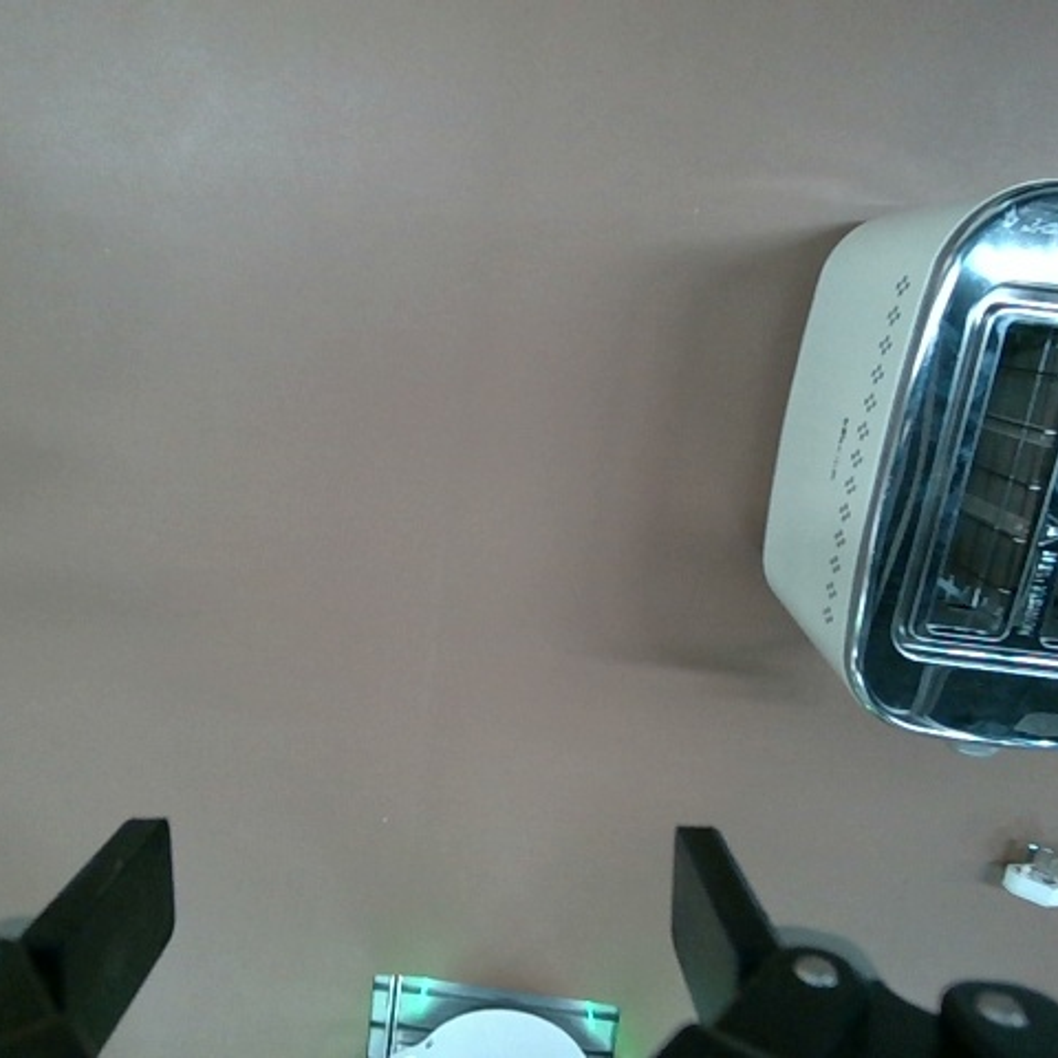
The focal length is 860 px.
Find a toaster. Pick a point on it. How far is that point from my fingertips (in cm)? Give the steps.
Where the fingertips would meet: at (429, 843), depth ≈ 16.4 cm
Toaster: at (973, 530), depth ≈ 40.1 cm
Forward = object depth − fingertip depth = 40.1 − 16.4 = 23.7 cm
Right of the fingertips ≈ 24.1 cm
Down from the fingertips ≈ -6.1 cm
Total distance = √(forward² + right² + down²) = √(23.7² + 24.1² + (-6.1)²) = 34.3 cm
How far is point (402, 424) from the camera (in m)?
0.56
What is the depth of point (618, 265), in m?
0.52
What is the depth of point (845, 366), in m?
0.44
